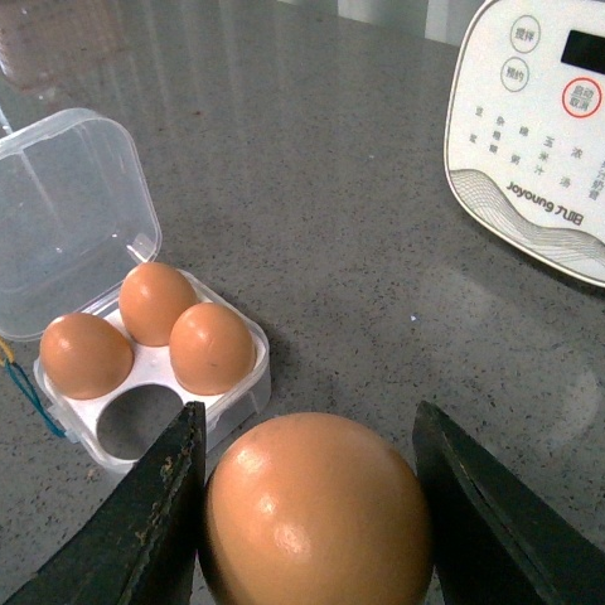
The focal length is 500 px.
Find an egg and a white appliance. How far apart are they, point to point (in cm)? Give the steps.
Egg: pixel (315, 517), depth ≈ 7.8 cm
White appliance: pixel (561, 151), depth ≈ 24.7 cm
Gap in the image plane ≈ 17.9 cm
Depth gap = 24.7 - 7.8 = 16.9 cm
Distance = √(gap in the image plane² + depth gap²) = √(17.9² + 16.9²) = 24.6 cm
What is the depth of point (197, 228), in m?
0.389
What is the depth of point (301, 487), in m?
0.081
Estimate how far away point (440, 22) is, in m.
0.556
